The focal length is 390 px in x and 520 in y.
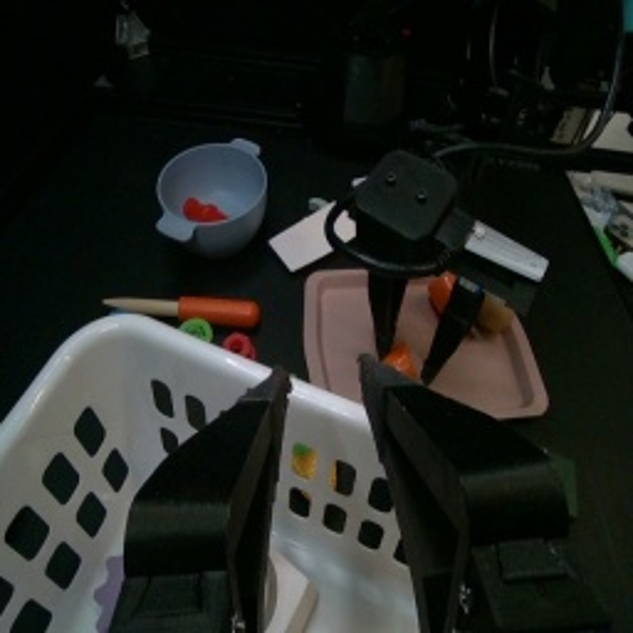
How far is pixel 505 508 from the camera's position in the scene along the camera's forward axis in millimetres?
71

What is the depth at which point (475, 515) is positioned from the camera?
0.07 metres

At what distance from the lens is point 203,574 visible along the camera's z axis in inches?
2.70

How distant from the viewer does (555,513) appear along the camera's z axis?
72mm

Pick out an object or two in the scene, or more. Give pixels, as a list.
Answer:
- white basket (102, 498)
- blue bowl (213, 196)
- board (372, 349)
- long carrot (186, 310)

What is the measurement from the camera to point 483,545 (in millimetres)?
71

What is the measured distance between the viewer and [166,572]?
68mm

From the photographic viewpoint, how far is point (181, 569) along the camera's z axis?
2.70 inches

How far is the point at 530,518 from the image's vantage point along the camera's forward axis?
0.07 meters
